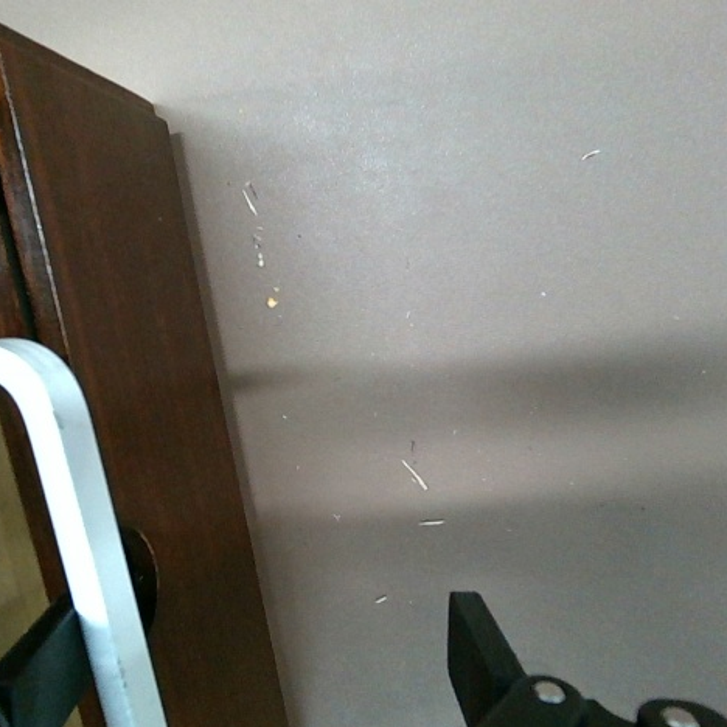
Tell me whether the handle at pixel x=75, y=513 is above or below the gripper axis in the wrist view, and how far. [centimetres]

Up: 3.6 centimeters.

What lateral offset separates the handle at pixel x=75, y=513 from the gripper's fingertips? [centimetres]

Left: 4.0 centimeters.

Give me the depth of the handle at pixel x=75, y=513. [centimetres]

13.0 centimeters.

